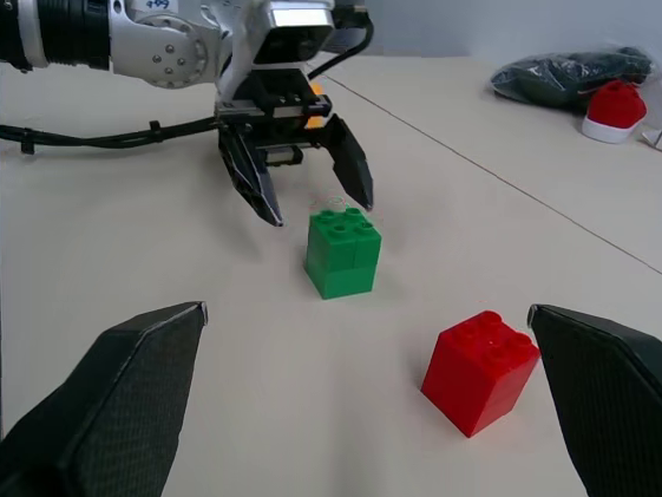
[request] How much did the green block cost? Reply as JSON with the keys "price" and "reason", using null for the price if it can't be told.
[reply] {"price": null, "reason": "The photo doesn't show what the green block cost."}
[request] i wonder if the red cube located at <478, 370> is wider than 0.07 m
Write 1 for yes and 0 for no.
[reply] 0
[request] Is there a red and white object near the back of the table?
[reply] Yes, there is.
[request] Say the depth of the red cube located at <478, 370>. (in metres) Round it.
[reply] 0.18 m
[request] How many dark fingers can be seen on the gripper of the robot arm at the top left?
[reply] Two fingers.
